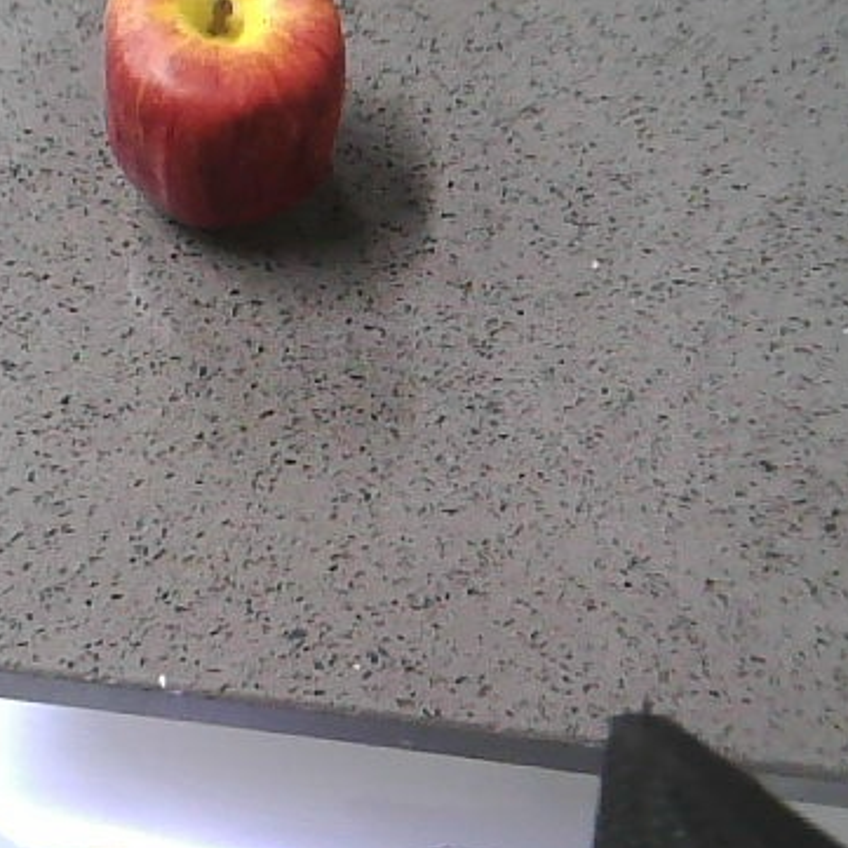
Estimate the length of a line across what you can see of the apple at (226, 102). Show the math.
Real span ≈ 6.1 cm
Endpoints: (106, 102), (341, 102)
Apparent span = 341 - 106 = 235 px
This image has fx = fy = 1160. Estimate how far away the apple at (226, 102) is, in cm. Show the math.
Distance = focal length * real span / apparent span = 1160 * 6.1 / 235 = 30.1 cm
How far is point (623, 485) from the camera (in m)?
0.322
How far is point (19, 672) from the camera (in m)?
0.292
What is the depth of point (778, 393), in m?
0.338
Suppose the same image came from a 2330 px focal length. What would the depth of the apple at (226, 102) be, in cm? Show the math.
Distance = focal length * real span / apparent span = 2330 * 6.1 / 235 = 60.5 cm
